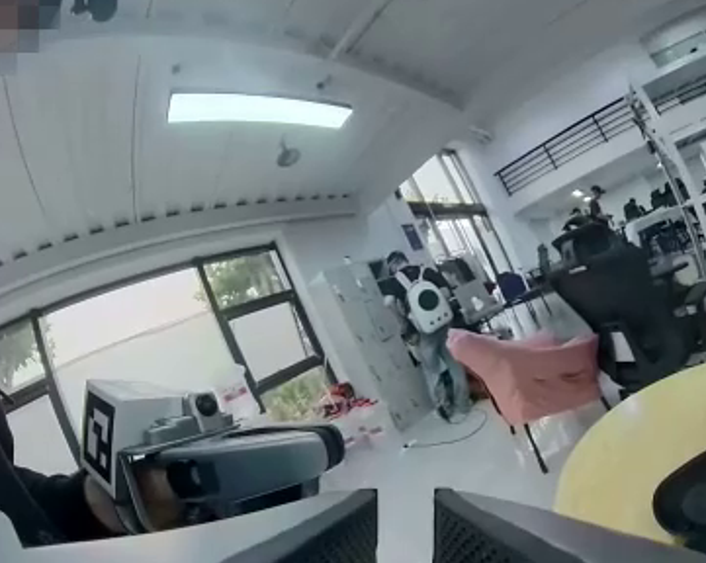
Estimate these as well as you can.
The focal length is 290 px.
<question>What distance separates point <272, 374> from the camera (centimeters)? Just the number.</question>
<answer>307.3</answer>
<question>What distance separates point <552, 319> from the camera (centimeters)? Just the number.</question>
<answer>359.6</answer>
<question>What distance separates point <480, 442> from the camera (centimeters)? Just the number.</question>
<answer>180.1</answer>
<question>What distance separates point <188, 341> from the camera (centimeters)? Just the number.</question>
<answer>279.0</answer>
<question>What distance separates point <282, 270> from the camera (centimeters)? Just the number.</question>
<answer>366.2</answer>
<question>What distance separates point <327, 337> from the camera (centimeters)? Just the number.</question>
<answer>328.8</answer>
